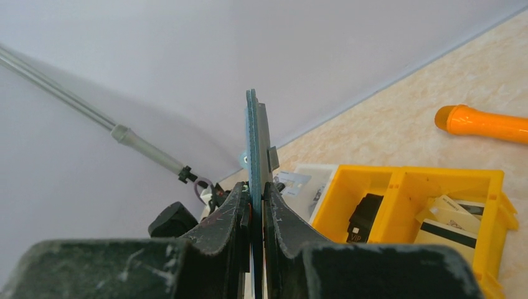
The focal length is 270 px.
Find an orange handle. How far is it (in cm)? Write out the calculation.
Location: (459, 119)
Edges: (480, 135), (483, 112)
Apparent size = √((483 - 480)² + (135 - 112)²) = 23 px
Actual size ≈ 3.5 cm
Depth = focal length × actual size / apparent size = 270 × 3.5 / 23 = 41.1 cm
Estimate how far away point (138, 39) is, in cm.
71.0
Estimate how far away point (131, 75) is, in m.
0.805
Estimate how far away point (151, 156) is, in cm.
75.8
